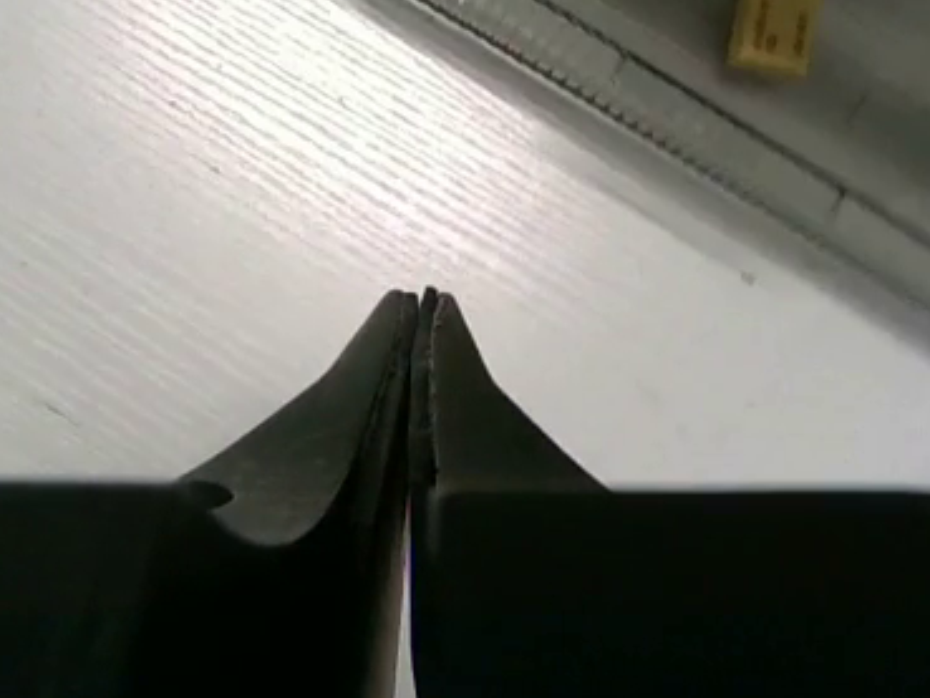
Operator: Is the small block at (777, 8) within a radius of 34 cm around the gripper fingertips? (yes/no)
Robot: yes
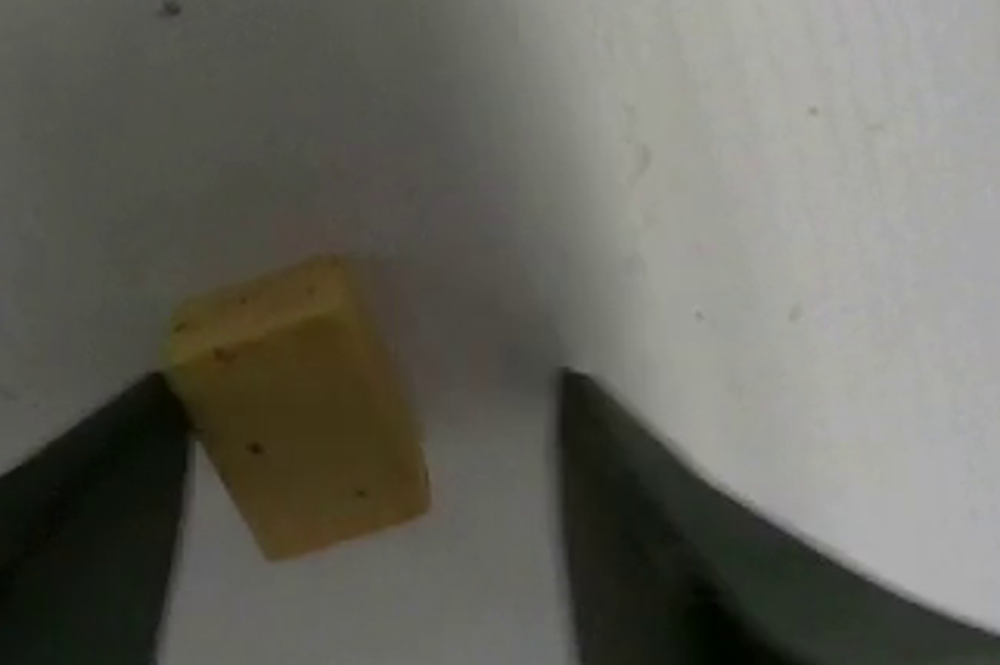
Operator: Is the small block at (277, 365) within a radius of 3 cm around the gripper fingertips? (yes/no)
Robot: yes
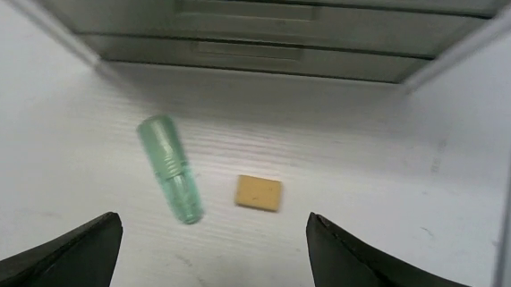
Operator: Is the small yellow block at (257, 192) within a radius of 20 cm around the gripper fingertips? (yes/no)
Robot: yes
